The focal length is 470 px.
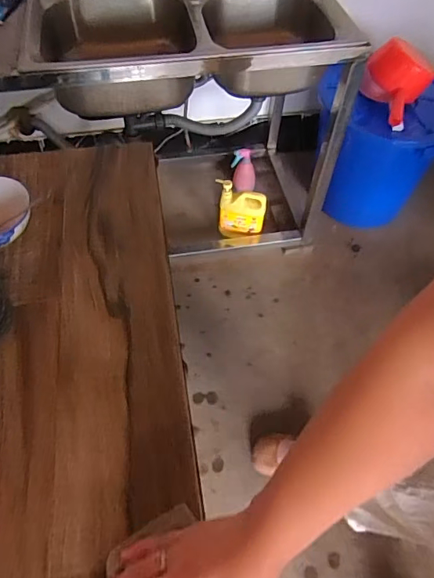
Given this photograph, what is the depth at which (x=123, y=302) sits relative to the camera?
657mm

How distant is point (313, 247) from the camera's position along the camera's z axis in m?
1.574

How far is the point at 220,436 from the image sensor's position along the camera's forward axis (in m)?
1.307

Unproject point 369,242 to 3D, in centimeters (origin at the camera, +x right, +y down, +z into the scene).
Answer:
(52.3, -18.0, 161.0)

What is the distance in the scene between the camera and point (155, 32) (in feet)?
3.780

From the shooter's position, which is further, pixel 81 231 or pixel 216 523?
pixel 81 231

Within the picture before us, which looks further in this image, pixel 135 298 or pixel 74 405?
pixel 135 298

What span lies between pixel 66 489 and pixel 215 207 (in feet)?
4.007

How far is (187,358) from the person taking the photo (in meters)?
1.407

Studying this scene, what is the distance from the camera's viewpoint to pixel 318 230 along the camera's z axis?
62.54 inches

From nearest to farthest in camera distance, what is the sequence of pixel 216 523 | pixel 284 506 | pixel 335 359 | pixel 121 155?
pixel 284 506, pixel 216 523, pixel 121 155, pixel 335 359

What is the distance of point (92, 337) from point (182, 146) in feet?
3.969

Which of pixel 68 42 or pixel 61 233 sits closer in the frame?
pixel 61 233

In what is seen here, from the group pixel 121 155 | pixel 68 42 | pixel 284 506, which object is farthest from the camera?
pixel 68 42

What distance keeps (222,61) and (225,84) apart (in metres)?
0.155

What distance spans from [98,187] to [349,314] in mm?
985

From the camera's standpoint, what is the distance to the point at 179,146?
5.502 ft

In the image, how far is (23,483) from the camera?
548 mm

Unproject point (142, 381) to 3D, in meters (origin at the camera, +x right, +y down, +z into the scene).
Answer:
(-0.092, 0.103, 0.604)

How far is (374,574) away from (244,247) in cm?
88.1

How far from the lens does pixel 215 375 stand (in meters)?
1.380

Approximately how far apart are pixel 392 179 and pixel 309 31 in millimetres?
520

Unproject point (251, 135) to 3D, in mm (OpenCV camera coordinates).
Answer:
(135, -612, 1729)
